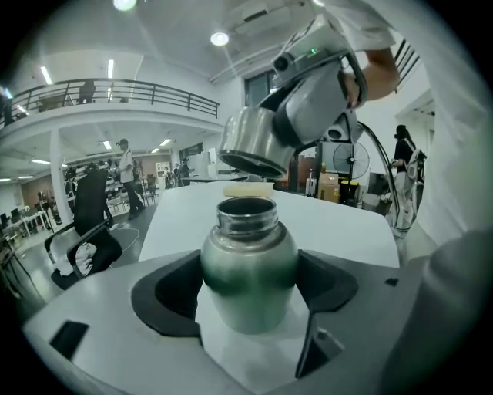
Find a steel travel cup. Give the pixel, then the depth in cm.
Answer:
(249, 262), 6.3 cm

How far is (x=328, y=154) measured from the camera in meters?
2.75

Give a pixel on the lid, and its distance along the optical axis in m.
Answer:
(250,142), 0.055 m

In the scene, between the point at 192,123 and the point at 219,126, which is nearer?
the point at 192,123

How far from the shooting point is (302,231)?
0.24 m

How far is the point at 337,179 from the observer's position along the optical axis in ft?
7.77

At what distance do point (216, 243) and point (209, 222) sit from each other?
0.843 ft

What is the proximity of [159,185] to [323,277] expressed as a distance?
16.782 ft

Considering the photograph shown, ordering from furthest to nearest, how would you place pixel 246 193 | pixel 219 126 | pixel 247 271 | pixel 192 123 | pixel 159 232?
pixel 219 126, pixel 192 123, pixel 246 193, pixel 159 232, pixel 247 271

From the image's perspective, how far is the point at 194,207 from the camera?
41.5 cm

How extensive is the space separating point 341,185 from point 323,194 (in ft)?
1.49

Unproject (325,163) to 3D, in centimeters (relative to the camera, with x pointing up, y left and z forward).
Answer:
(95.2, -211.7, 285.1)

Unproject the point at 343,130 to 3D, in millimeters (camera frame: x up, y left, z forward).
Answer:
(74, -105, 98)

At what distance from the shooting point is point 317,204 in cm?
38.5

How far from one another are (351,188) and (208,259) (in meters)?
3.03

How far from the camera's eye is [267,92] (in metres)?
3.20

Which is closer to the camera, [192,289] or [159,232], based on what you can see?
[192,289]

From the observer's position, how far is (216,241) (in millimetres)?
73

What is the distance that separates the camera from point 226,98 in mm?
3636
